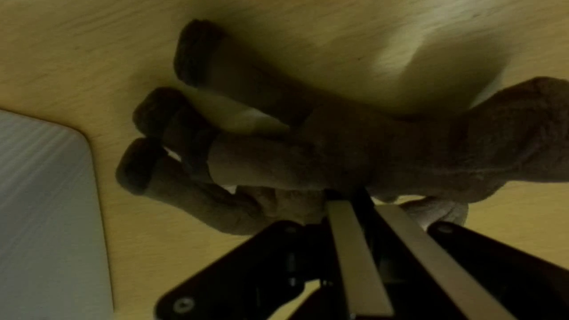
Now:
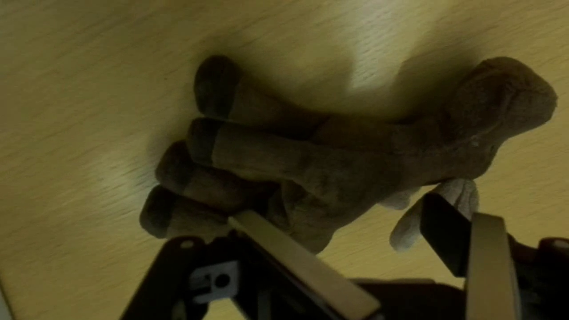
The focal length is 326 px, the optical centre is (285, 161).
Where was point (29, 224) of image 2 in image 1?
hidden
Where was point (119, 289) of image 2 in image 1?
[199, 249]
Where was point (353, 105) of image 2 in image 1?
hidden
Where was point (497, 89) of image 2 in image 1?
moved
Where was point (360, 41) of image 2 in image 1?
[509, 56]
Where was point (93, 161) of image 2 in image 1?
hidden
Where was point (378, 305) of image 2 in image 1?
on the gripper
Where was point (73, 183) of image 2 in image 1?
hidden
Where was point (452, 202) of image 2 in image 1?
on the gripper
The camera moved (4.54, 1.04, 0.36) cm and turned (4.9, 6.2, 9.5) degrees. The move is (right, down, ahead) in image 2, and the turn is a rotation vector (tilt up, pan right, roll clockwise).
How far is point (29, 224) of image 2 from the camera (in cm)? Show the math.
Same point in image 1: hidden, so can't triangulate
Depth ≈ 22.1 cm
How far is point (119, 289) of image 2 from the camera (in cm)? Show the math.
Same point in image 1: (199, 249)
Lens distortion: small
With the camera's turn undone = (199, 249) rotated by (-4.9, -6.2, -9.5) degrees = (176, 300)
Shift in x = 176 - 119 = 57 px
Pixels from centre = 176 - 285 = -109 px
Depth = (focal length × move right - pixels from centre × move ahead) / shift = (326 × 4.54 - (-109) × 0.36) / 57 = (1480.04 - (-39.24)) / 57 = 1519.28 / 57 = 26.7 cm
